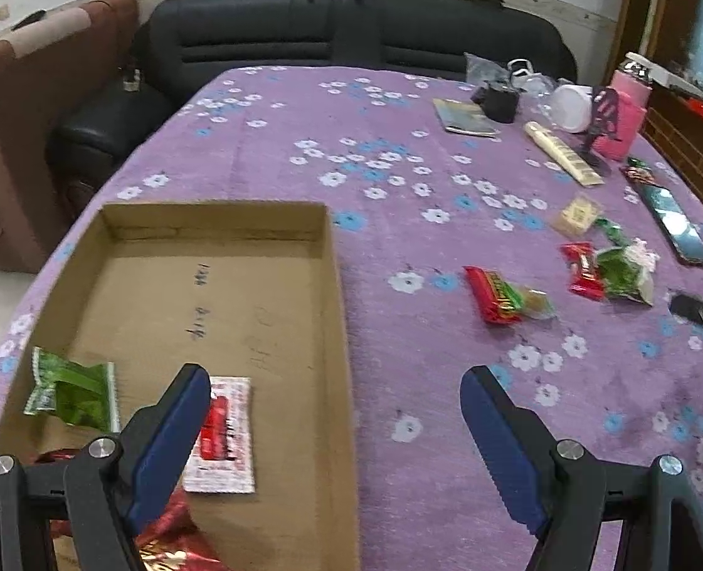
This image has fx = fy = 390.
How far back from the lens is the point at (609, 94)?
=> 42.1 cm
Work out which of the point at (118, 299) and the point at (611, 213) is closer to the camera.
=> the point at (118, 299)
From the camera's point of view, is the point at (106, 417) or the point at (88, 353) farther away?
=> the point at (88, 353)
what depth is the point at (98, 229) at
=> 27.1 cm
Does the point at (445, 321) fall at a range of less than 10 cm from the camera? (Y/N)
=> N
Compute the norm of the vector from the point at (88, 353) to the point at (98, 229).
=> 11.2 cm
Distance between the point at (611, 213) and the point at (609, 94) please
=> 20.2 cm
